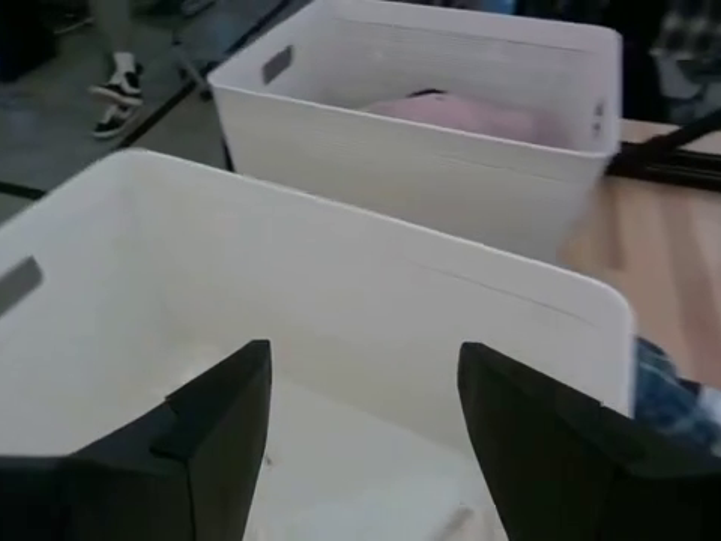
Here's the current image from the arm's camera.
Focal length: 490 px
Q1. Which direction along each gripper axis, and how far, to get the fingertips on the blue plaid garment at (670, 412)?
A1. Right: 26.8 centimetres, down: 17.8 centimetres, forward: 22.7 centimetres.

